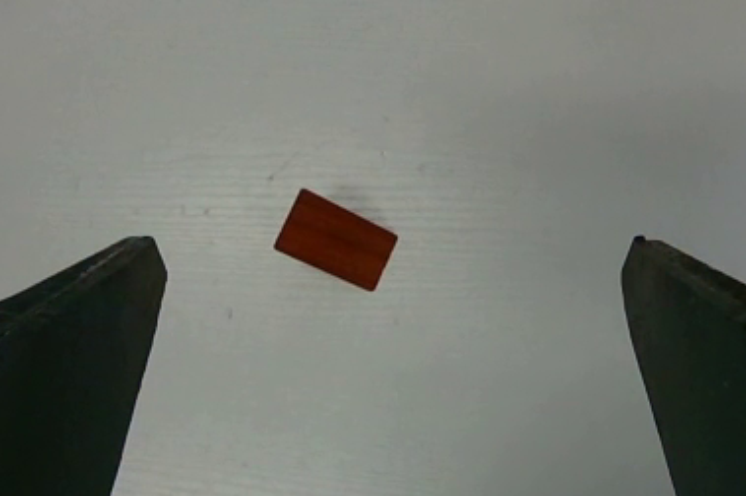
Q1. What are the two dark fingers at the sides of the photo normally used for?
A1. They are used to grip and pick up objects.

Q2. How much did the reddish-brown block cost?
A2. Can't tell from the photo.

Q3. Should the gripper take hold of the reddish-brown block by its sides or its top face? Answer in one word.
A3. Sides

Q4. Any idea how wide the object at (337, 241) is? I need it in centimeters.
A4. I'd put it at 2.9 centimetres.

